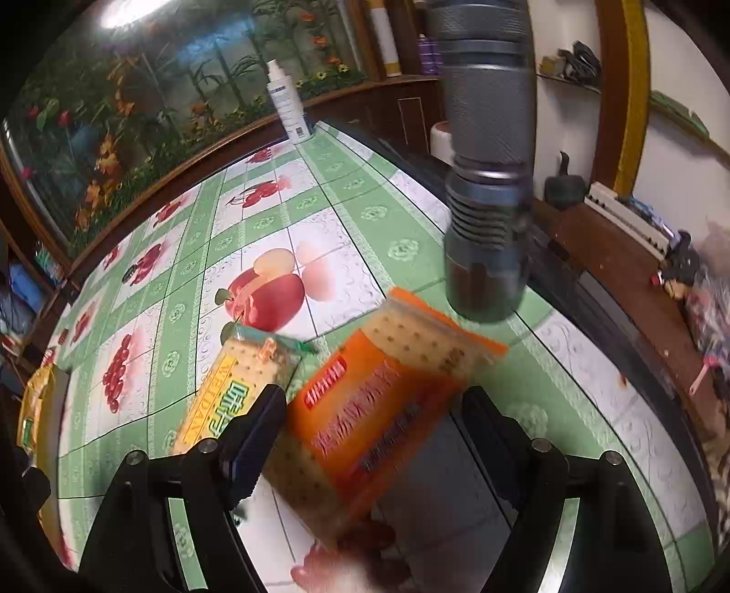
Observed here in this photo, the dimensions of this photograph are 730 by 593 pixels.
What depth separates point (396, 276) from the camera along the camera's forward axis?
18.0 centimetres

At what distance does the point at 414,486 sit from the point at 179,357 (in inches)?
7.54

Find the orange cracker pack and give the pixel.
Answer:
(365,411)

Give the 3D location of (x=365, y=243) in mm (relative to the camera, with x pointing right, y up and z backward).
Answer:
(-5, 52, -206)

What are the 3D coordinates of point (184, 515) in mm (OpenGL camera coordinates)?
(-114, -121, -107)

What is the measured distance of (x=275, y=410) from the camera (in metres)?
0.101

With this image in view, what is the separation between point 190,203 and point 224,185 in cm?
7.9

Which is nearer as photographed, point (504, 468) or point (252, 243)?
point (504, 468)

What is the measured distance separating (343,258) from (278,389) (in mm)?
119

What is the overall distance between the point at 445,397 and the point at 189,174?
129.2 centimetres

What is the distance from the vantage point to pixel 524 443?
0.229ft

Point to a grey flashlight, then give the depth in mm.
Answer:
(488, 183), 88 mm

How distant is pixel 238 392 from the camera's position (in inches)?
5.10

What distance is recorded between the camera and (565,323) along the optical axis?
12.5cm

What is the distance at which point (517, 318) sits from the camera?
0.141 meters

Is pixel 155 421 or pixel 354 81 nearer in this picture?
pixel 155 421

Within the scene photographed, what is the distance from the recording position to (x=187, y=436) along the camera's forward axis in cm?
11.8

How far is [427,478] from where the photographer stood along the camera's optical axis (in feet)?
0.348

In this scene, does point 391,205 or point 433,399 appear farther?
point 391,205
